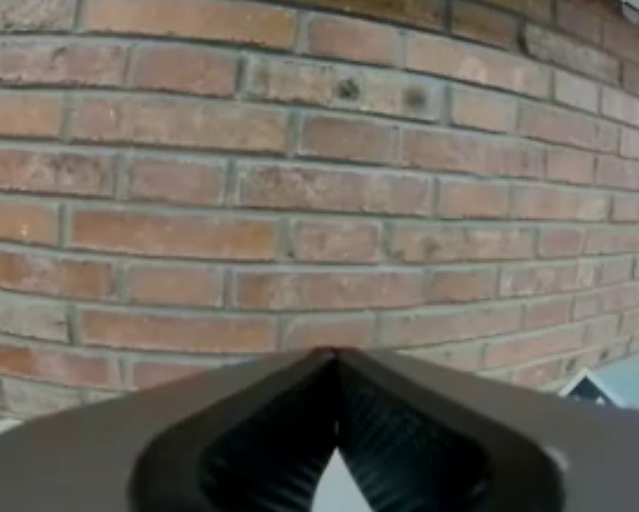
Looking at the brick wall at x=177, y=149 and the spot at pixel x=553, y=120, the camera sits closer to the brick wall at x=177, y=149.
The 3D distance between the spot at pixel x=165, y=34 and the spot at pixel x=179, y=66 comes to 39 mm.
Relative to the spot at pixel x=426, y=172, the spot at pixel x=572, y=266 is further back by 101 mm.
In camera coordinates, the spot at pixel x=165, y=34 has a depth of 304 mm.
